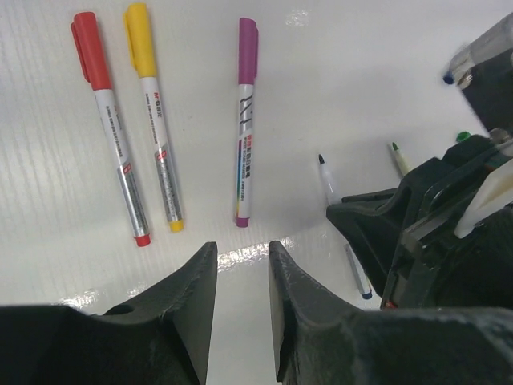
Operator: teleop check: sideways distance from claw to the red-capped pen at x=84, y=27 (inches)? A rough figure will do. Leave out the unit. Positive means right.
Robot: -4
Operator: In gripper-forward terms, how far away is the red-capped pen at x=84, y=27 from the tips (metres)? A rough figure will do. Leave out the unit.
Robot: 0.10
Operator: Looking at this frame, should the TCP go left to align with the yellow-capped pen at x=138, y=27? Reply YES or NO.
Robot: YES
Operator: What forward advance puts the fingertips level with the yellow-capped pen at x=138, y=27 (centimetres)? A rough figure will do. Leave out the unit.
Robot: 11
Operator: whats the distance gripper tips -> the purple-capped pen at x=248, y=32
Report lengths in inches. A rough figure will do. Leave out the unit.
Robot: 6
